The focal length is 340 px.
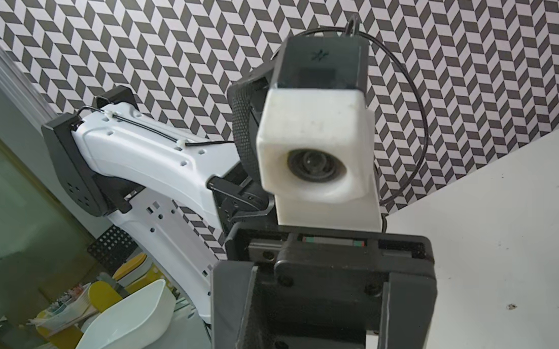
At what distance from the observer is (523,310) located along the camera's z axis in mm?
385

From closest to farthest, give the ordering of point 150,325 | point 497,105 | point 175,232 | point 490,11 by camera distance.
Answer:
1. point 175,232
2. point 490,11
3. point 497,105
4. point 150,325

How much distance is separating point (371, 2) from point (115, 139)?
0.473 metres

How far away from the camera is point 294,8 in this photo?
23.78 inches

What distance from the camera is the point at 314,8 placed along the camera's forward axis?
1.979 ft

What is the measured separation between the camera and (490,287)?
0.436 m

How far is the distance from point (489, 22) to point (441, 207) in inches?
12.85

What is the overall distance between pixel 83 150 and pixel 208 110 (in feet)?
1.043

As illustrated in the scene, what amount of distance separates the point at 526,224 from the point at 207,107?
0.577 metres

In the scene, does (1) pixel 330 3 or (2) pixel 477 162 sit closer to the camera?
(1) pixel 330 3

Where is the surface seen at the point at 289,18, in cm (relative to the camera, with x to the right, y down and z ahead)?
(2.4, -25.0, 60.9)

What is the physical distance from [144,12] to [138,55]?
69 millimetres

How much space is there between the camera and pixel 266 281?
6.18 inches

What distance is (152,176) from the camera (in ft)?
1.124

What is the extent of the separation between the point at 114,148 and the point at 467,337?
17.99 inches

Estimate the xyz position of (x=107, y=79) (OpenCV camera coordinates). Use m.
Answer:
(-0.306, -0.157, 0.661)

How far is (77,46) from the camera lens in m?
0.645

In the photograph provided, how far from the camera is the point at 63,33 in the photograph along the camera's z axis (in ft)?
2.095

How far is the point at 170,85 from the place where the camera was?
2.165 feet

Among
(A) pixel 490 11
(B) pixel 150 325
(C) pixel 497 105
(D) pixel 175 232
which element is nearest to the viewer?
(D) pixel 175 232

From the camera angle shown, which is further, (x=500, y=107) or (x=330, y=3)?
(x=500, y=107)

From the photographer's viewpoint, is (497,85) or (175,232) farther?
(497,85)

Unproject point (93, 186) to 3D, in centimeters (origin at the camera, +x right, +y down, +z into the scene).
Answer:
(-20.2, 1.5, 39.6)
